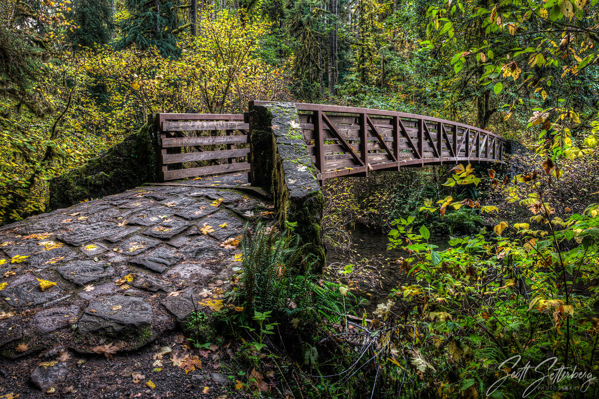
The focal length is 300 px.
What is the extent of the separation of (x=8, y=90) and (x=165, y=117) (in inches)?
163

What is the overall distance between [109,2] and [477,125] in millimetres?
24654

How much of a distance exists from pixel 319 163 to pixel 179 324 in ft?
12.9

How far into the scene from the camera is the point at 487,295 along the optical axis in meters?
4.02

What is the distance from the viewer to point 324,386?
2328 mm

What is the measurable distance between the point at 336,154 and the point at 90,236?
442cm

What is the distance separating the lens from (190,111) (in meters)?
11.0

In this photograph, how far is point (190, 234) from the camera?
396 cm

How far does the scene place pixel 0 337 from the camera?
2111 mm

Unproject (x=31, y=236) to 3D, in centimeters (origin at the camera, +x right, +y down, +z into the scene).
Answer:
(-336, 46, 381)

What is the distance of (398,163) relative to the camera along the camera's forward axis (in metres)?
7.96

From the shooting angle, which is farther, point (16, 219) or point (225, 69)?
point (225, 69)

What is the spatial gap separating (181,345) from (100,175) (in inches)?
203

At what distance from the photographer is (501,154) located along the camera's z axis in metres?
15.5

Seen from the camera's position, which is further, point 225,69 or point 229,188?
point 225,69

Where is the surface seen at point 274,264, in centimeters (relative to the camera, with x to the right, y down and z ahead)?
(-21, 56, 260)

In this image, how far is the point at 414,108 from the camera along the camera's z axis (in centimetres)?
1565

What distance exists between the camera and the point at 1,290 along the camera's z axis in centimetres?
261

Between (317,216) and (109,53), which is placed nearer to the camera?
(317,216)

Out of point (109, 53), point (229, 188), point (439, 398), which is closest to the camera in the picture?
point (439, 398)

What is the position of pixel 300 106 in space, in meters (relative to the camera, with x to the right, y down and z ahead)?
(0.02, -1.59, 5.20)

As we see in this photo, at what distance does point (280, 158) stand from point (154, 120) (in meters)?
3.86

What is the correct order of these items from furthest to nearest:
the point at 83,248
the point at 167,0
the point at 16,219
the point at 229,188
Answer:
the point at 167,0 → the point at 16,219 → the point at 229,188 → the point at 83,248
